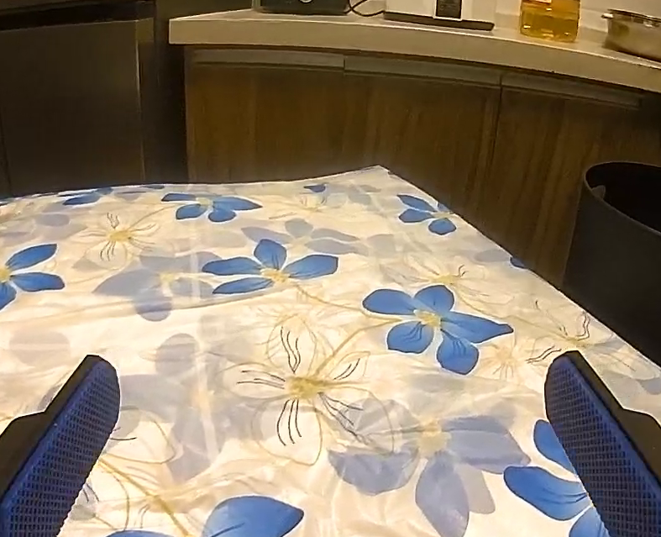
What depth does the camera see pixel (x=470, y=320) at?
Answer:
around 35.7 cm
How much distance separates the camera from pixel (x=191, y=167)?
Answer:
around 104.9 cm
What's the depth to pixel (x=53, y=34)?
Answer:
around 79.4 cm
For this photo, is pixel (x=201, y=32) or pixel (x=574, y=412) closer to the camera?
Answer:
pixel (x=574, y=412)
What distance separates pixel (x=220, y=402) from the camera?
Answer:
around 27.2 cm
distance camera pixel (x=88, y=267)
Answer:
around 37.6 cm
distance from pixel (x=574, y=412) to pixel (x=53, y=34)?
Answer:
around 100.9 cm
